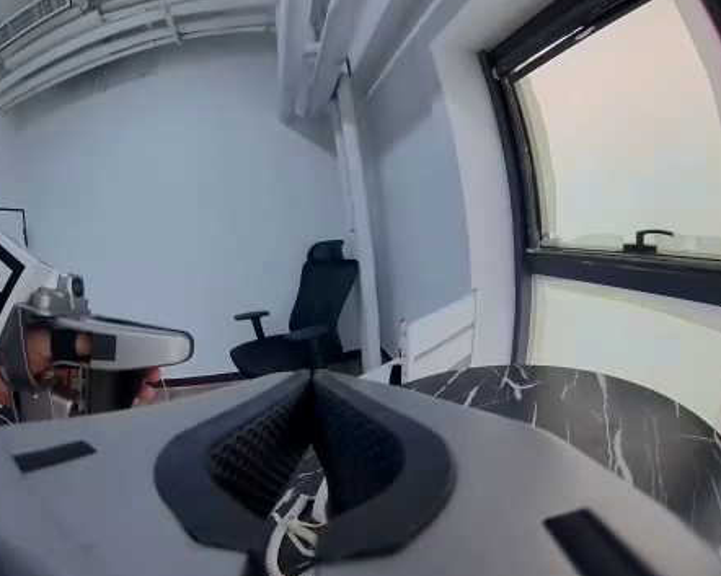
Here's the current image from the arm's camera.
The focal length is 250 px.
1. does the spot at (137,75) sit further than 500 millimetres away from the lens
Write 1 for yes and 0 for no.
1
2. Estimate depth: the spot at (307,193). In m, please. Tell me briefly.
The spot at (307,193) appears at a camera distance of 1.744 metres.
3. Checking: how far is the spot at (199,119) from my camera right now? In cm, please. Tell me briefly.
In this image, the depth of the spot at (199,119) is roughly 137.1 centimetres.
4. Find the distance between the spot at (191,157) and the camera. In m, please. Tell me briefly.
From where the picture was taken, the spot at (191,157) is about 1.418 metres away.
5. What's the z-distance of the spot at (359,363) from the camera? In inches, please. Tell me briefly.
In this image, the depth of the spot at (359,363) is roughly 81.7 inches.
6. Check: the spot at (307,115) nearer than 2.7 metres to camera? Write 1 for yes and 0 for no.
1
